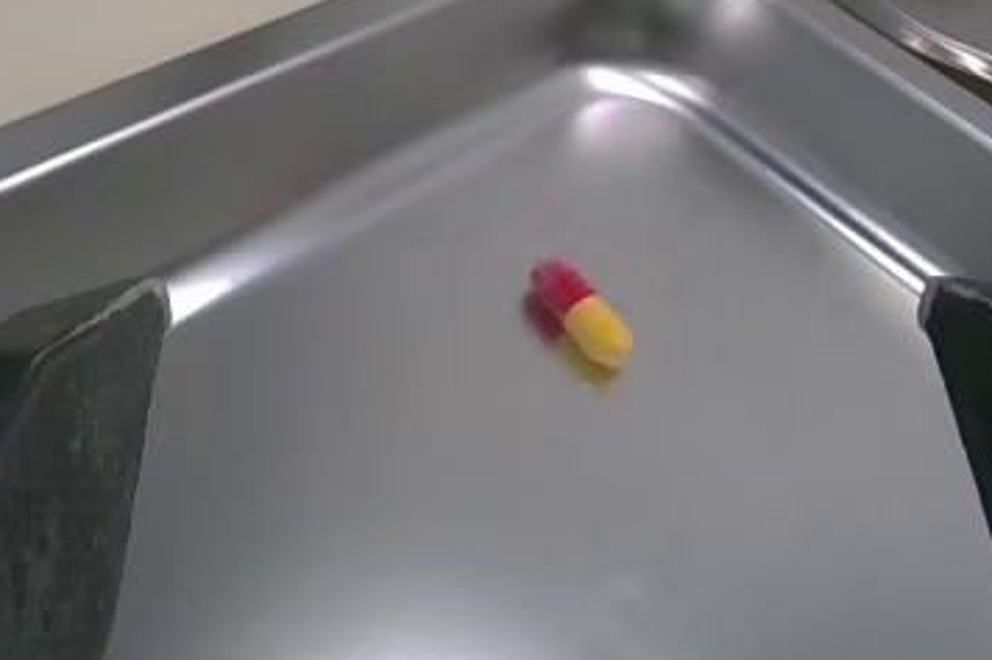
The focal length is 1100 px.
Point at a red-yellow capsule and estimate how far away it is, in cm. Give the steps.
Location: (561, 291)
Edge pixels: (538, 263), (625, 361)
Apparent span = √((625 - 538)² + (361 - 263)²) = 131 px
Actual span ≈ 2.2 cm
Distance = focal length · actual span / apparent span = 1100 · 2.2 / 131 = 18.5 cm
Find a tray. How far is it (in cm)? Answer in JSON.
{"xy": [686, 597], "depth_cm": 14.9}
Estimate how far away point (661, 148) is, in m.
0.215
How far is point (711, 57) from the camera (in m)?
0.225
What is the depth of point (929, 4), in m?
0.262
